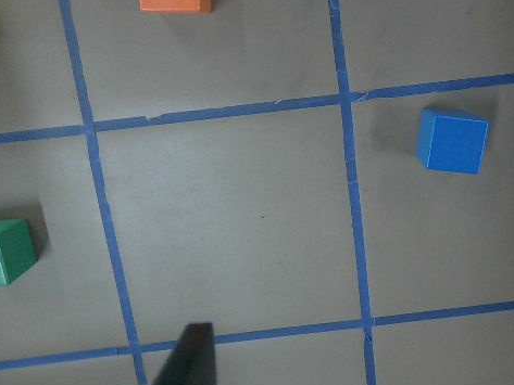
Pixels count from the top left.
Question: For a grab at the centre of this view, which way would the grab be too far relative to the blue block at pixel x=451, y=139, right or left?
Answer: Left

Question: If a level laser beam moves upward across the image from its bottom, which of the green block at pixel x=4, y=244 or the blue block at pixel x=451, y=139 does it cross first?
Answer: The green block

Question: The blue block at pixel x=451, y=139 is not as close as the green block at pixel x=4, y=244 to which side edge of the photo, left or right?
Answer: Left

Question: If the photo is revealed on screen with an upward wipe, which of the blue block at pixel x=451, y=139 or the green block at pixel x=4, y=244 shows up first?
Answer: The green block

